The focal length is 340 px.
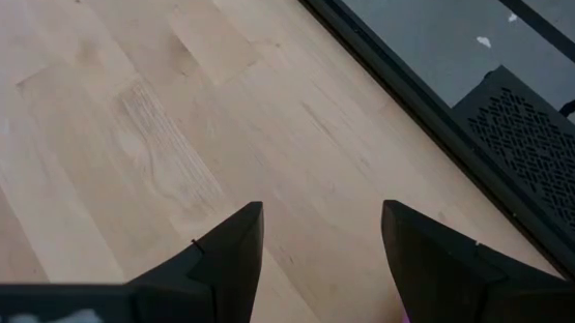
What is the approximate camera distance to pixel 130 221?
0.260 metres

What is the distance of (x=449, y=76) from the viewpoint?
4.021ft

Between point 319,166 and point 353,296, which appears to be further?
point 319,166

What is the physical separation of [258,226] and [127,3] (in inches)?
12.58

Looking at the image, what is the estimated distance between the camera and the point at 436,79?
1224 mm

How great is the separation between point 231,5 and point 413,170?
0.735 ft

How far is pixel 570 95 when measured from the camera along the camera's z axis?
1.194m

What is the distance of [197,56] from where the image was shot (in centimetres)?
30.1

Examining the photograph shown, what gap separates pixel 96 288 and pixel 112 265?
249 millimetres

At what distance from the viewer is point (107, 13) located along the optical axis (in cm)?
31.7

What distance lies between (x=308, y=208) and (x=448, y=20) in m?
1.348

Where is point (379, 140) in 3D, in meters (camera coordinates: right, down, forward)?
(0.075, -0.017, 0.273)

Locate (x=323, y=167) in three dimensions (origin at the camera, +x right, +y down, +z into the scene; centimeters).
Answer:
(2.9, 0.5, 26.8)

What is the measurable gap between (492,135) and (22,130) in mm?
630

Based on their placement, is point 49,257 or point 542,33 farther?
point 542,33

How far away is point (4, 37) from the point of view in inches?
12.27

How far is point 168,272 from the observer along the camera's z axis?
2.43 inches

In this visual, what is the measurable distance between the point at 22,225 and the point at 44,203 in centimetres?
2.2

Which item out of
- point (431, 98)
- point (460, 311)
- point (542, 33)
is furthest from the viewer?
point (542, 33)

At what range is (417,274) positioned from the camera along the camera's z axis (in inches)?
3.22

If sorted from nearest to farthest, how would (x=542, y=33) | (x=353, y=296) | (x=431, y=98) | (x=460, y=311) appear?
1. (x=460, y=311)
2. (x=353, y=296)
3. (x=431, y=98)
4. (x=542, y=33)

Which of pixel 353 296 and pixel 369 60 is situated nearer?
pixel 353 296

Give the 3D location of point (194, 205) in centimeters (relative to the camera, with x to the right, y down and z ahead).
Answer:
(-7.2, 3.4, 26.2)
